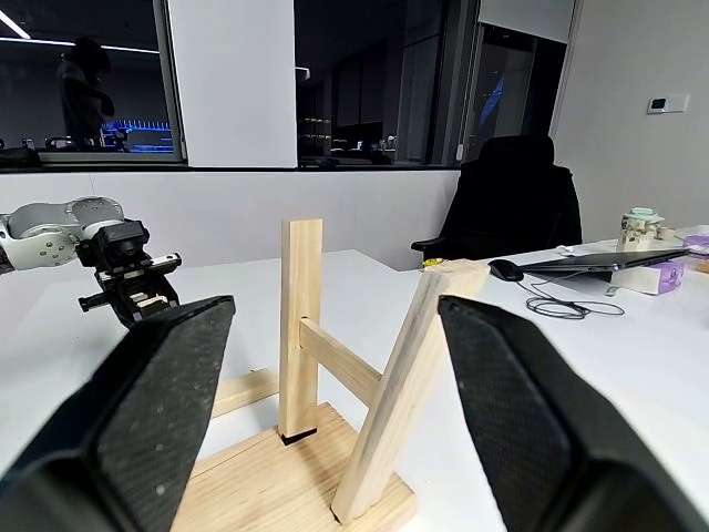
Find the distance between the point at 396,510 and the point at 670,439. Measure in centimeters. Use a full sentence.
The segment joining the point at 396,510 and the point at 670,439 has a length of 32.5 cm.
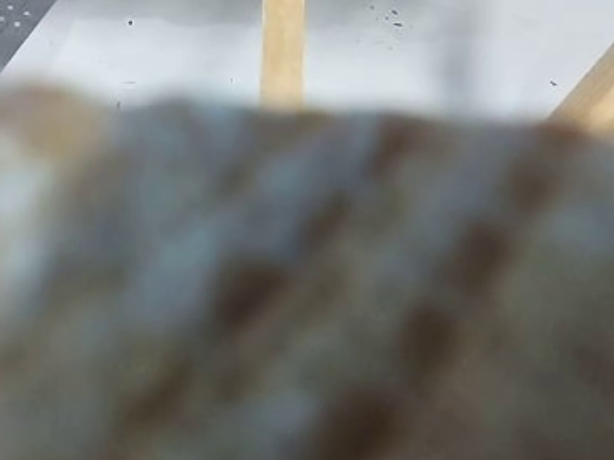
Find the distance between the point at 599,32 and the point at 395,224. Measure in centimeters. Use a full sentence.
The segment joining the point at 599,32 and the point at 395,224 has a length of 38.5 cm.
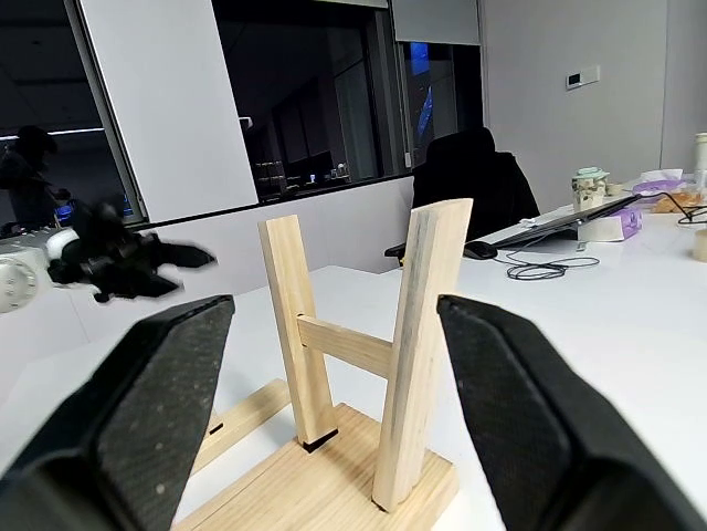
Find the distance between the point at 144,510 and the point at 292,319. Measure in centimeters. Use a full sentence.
The segment joining the point at 144,510 and the point at 292,319 has a length of 24.1 cm.
